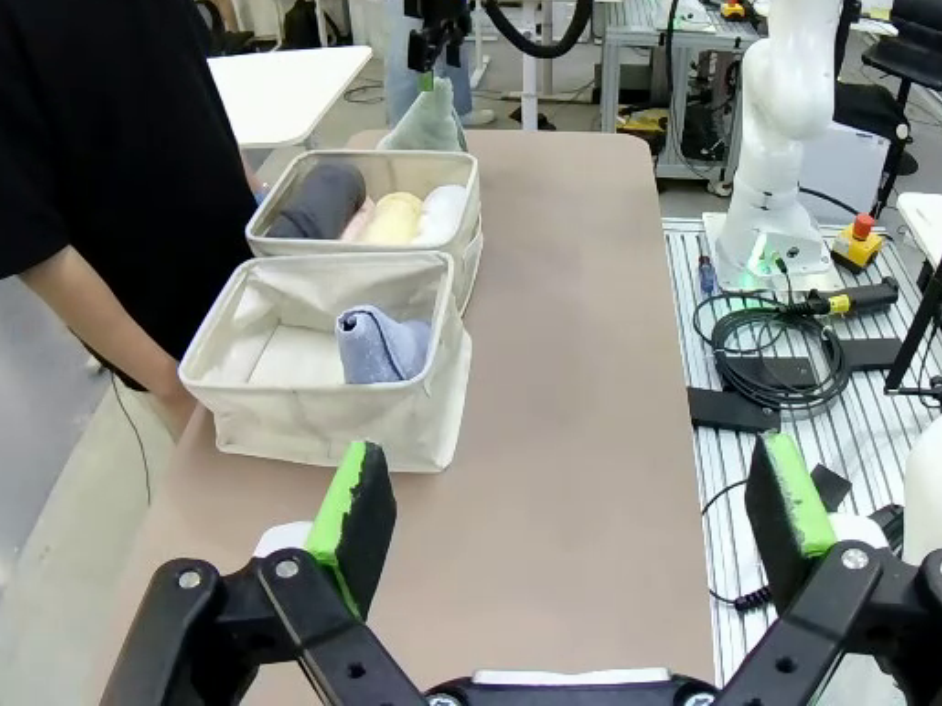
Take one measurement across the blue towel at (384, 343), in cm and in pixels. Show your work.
Actual size ≈ 6.7 cm
Edge pixels: (384, 313), (384, 383)
Size in the image = 383 - 313 = 70 px
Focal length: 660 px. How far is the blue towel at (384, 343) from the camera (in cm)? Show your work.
Distance from the camera = focal length · actual size / size in the image = 660 · 6.7 / 70 = 63.2 cm
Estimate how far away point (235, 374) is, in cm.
73.9
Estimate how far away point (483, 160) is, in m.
1.190
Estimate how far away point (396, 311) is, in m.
0.798
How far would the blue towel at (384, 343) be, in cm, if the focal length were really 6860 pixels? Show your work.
Distance from the camera = focal length · actual size / size in the image = 6860 · 6.7 / 70 = 656.6 cm
